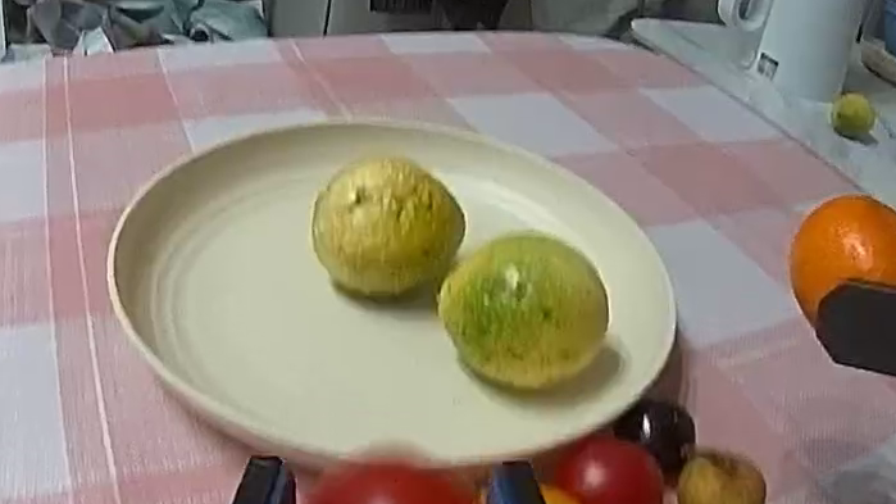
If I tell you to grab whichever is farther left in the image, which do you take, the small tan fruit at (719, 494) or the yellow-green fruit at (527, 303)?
The yellow-green fruit

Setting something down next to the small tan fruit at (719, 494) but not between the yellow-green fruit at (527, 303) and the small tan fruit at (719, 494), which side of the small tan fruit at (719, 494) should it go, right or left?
Right

